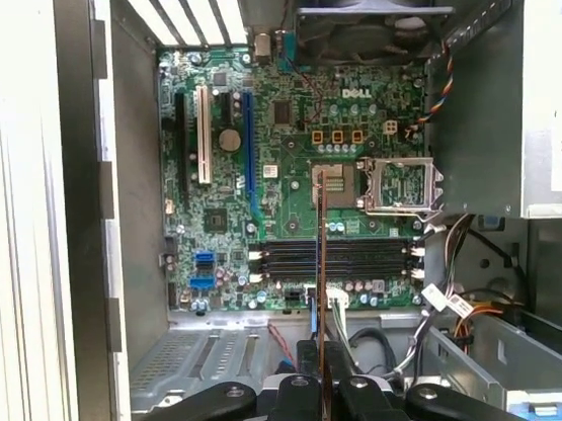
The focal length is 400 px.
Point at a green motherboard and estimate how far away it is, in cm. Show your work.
Position in the image: (286, 122)
Endpoints: (291, 64), (294, 309)
Apparent size = sqrt((294 - 291)^2 + (309 - 64)^2) = 245 px
Actual size: about 22.8 cm
Distance from the camera = focal length * actual size / apparent size = 400 * 22.8 / 245 = 37.2 cm
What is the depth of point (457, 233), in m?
0.376
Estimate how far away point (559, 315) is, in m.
0.341
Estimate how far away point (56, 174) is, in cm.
38.2
